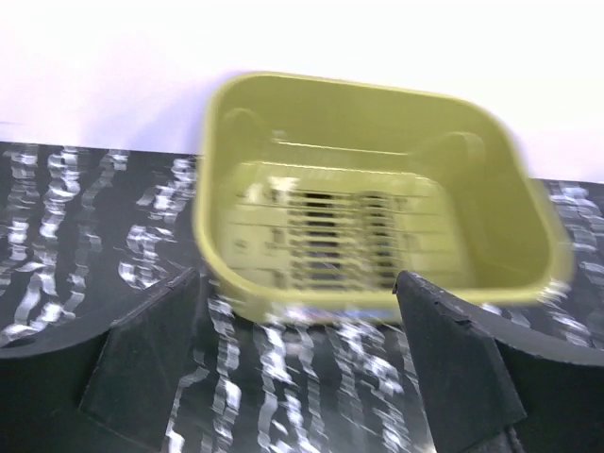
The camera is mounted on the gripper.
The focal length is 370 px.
Who's closer to the camera, the spot at (397, 398) or the spot at (126, 180)? Use a full sentence. Of the spot at (397, 398) and the spot at (126, 180), nearest the camera position is the spot at (397, 398).
What's the 3D distance the spot at (126, 180) to the spot at (397, 398)? (Unit: centimetres) Use a full sentence. The Euclidean distance from the spot at (126, 180) to the spot at (397, 398) measures 46.3 cm.
Tell me the distance between the camera and the spot at (128, 379). (Unit: centimetres) Use a full sentence. In this image, the depth of the spot at (128, 379) is roughly 8.9 cm.
Who's closer to the camera, the spot at (465, 319) or the spot at (228, 235)? Use a full sentence. Comparing the spot at (465, 319) with the spot at (228, 235), the nearer to the camera is the spot at (465, 319).
How far is it from the spot at (465, 319) over to the spot at (128, 379)? (Unit: centimetres) Use a full sentence. The distance from the spot at (465, 319) to the spot at (128, 379) is 8.7 cm.
How far off is the spot at (503, 224) from whoever took this picture? (Unit: centimetres) Use a full sentence. In camera coordinates, the spot at (503, 224) has a depth of 46.0 cm.
Distance of the spot at (126, 77) from the lens? (Unit: centimetres) Use a full sentence. The spot at (126, 77) appears at a camera distance of 44.3 cm.
